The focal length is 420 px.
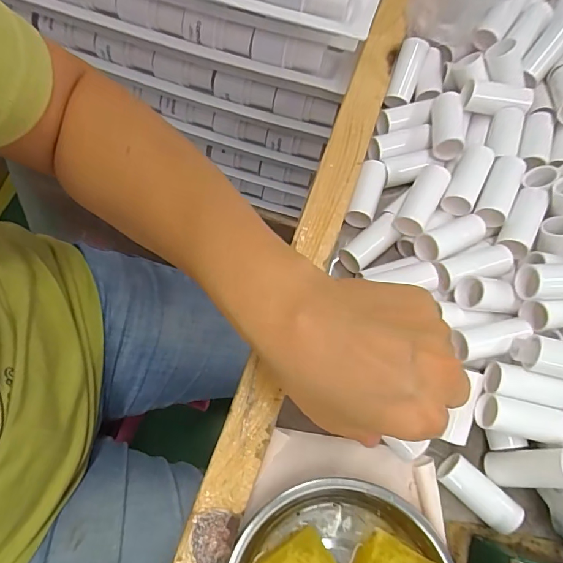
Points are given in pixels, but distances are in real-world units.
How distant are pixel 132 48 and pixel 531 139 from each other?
34.2cm

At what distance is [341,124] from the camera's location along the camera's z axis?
330 millimetres

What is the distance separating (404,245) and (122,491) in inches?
12.22

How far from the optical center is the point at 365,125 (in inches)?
12.86

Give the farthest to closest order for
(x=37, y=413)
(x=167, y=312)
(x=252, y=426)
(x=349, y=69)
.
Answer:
(x=167, y=312)
(x=349, y=69)
(x=37, y=413)
(x=252, y=426)

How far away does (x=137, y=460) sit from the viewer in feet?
1.29

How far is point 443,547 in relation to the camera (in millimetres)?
235

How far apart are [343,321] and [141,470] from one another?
29.2cm

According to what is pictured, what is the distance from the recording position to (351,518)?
0.25m

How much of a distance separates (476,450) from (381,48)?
12.22 inches

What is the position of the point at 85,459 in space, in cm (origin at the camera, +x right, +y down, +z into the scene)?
(-16.7, 15.2, 33.7)

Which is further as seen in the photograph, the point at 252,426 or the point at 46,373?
the point at 46,373

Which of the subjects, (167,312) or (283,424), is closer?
(283,424)

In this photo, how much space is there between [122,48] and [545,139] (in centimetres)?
36.0

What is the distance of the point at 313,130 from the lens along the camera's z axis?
1.334 feet

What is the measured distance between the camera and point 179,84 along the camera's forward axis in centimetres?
40.9

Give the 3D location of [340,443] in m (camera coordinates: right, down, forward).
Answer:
(0.037, 0.105, 0.265)

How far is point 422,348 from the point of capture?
7.61 inches

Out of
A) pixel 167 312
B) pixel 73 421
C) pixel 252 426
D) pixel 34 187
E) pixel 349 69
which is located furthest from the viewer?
pixel 34 187

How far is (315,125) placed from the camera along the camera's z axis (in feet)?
1.32

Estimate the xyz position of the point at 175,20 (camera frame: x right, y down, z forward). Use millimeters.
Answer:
(-86, -207, 354)

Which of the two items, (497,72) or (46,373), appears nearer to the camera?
(46,373)

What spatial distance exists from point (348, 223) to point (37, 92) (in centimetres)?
21.2
